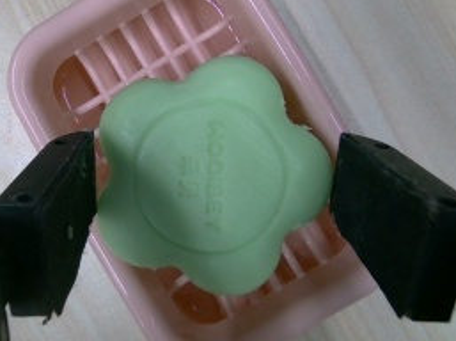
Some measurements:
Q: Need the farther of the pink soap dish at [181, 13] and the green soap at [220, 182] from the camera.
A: pink soap dish
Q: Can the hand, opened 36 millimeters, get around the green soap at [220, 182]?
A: No
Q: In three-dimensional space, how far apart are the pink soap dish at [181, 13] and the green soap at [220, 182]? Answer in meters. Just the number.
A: 0.062
